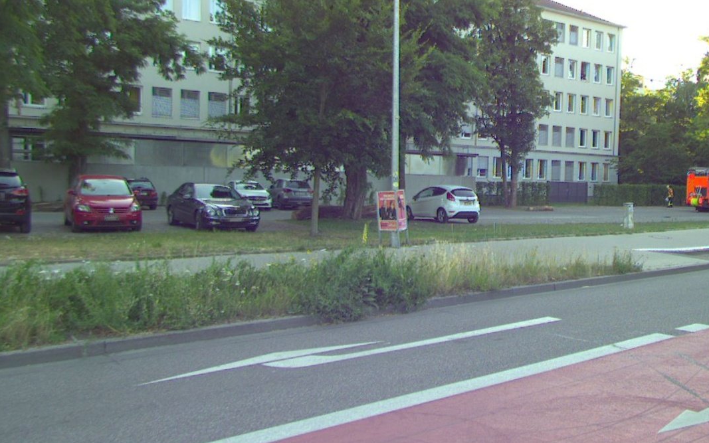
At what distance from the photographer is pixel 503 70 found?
4239 centimetres

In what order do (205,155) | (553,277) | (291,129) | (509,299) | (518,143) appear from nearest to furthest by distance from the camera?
(509,299)
(553,277)
(291,129)
(205,155)
(518,143)

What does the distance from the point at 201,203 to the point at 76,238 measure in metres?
4.53

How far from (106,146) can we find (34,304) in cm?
2782

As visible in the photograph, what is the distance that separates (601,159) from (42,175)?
5020cm

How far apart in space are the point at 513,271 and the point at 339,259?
3014 millimetres

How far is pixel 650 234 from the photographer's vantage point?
19006 millimetres

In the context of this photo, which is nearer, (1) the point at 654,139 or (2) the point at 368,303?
(2) the point at 368,303

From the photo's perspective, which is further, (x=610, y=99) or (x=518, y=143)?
(x=610, y=99)

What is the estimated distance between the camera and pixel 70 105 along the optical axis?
32.4 m

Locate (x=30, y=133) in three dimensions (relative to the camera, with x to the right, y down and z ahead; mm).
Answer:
(-15412, -4132, 33926)

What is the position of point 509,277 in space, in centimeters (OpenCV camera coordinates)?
(243, 85, 1013)

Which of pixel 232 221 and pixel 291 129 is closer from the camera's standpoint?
pixel 291 129

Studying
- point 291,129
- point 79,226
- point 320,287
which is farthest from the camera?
point 79,226

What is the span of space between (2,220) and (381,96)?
10108mm

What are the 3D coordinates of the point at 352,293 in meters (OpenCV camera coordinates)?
(0.00, 0.87, 8.41)

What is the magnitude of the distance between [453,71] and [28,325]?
57.7 feet

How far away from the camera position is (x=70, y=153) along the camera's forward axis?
32641 millimetres

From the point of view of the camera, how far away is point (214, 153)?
3767cm

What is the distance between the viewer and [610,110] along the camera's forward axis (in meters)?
65.0

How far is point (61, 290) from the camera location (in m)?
7.42

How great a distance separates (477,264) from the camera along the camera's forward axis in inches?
407

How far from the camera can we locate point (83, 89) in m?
29.8
